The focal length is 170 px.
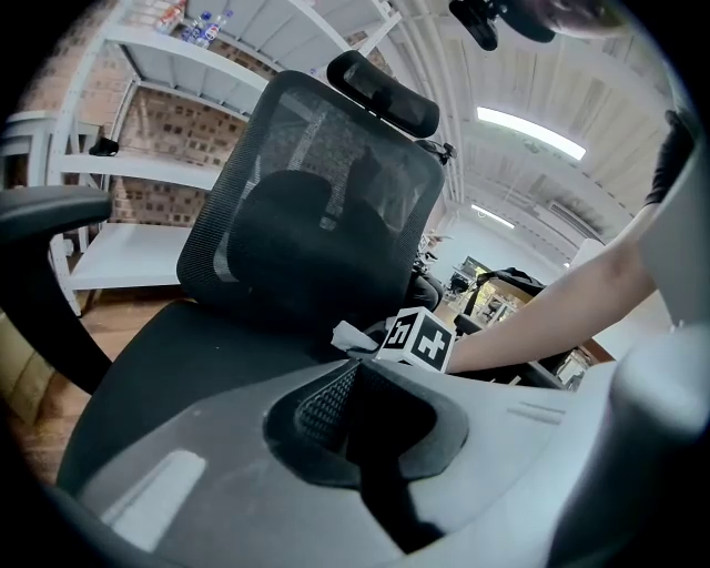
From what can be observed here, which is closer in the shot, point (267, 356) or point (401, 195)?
point (267, 356)

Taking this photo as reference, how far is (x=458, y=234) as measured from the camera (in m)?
4.390

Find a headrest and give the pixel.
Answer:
(382,95)

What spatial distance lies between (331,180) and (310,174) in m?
0.043

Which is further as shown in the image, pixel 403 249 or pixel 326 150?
pixel 403 249

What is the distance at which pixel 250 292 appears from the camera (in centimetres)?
27.4

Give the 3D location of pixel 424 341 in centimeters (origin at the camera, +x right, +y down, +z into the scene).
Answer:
(7.6, 6.9, 17.5)

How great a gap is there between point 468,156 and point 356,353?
4.311 meters

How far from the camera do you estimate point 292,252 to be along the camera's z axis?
0.288m

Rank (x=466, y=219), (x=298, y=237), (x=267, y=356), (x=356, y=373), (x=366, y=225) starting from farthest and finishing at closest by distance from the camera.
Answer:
1. (x=466, y=219)
2. (x=366, y=225)
3. (x=298, y=237)
4. (x=267, y=356)
5. (x=356, y=373)

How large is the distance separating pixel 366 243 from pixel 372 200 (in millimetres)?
98

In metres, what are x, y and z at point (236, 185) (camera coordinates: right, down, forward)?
(-0.197, -0.156, 0.221)

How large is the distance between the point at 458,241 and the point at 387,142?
16.487 ft

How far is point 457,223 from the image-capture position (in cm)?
443.4

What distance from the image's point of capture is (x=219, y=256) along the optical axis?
0.766 ft

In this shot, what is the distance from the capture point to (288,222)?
275mm

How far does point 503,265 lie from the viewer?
149.26 inches

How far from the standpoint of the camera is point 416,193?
0.395 m
